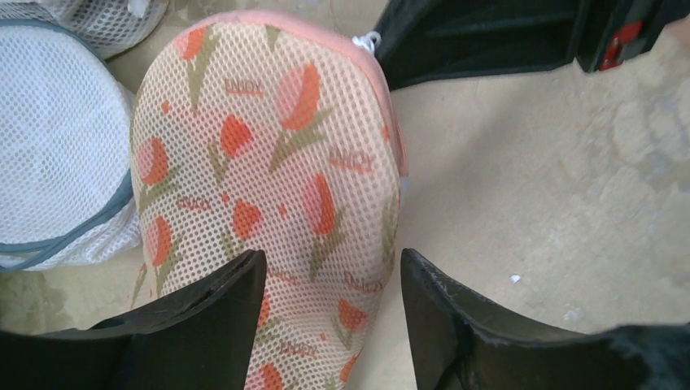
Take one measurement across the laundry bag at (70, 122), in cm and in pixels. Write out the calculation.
True size ≈ 16.0 cm
Edges: (70, 32), (70, 264)
Apparent size = 264 − 32 = 232 px
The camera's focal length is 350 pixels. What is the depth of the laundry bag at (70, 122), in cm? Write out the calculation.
Depth = focal length × true size / apparent size = 350 × 16.0 / 232 = 24.1 cm
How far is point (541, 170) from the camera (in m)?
0.247
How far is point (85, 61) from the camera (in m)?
0.239
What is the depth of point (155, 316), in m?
0.076
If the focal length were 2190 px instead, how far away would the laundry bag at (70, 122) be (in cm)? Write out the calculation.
Depth = focal length × true size / apparent size = 2190 × 16.0 / 232 = 151.0 cm
